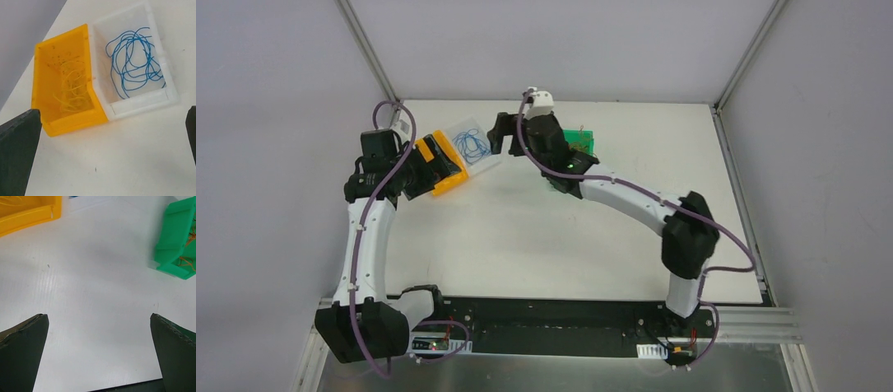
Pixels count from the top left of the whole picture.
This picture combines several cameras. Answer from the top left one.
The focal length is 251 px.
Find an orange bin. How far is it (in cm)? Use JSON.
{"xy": [76, 121], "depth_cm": 43.6}
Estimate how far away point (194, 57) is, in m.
0.437
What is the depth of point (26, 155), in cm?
12.4
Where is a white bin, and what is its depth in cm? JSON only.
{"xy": [142, 106], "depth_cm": 40.4}
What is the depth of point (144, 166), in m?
0.391
